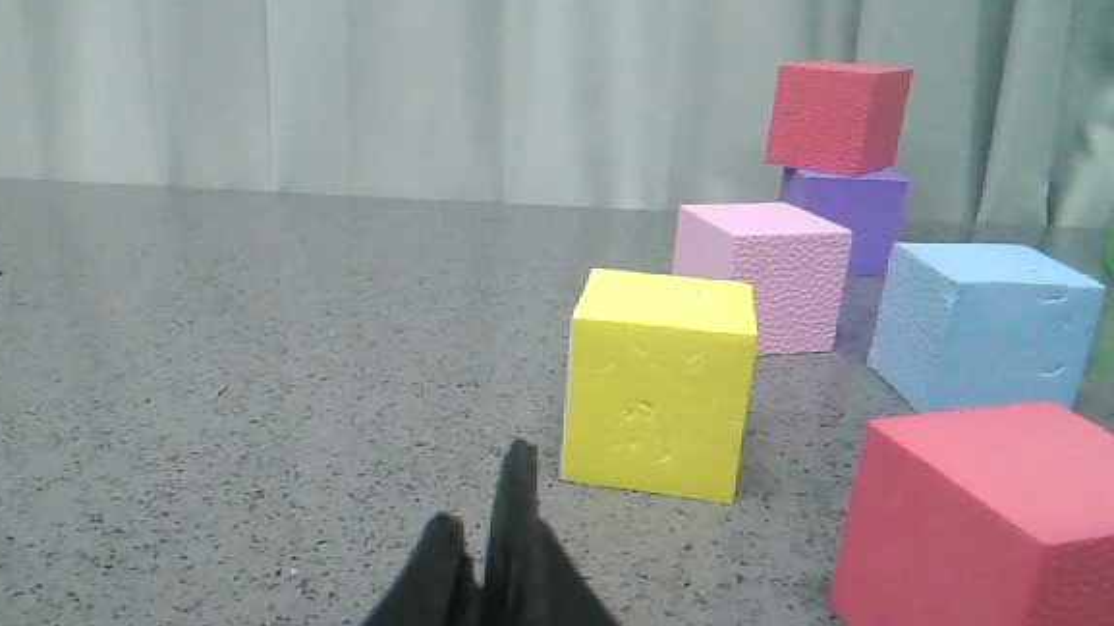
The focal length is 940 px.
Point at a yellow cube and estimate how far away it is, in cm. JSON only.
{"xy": [661, 344], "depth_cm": 30.7}
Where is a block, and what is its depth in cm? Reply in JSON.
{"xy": [974, 569], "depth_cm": 21.4}
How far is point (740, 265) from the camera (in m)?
0.434
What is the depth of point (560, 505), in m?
0.316
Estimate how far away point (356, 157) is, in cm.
74.7
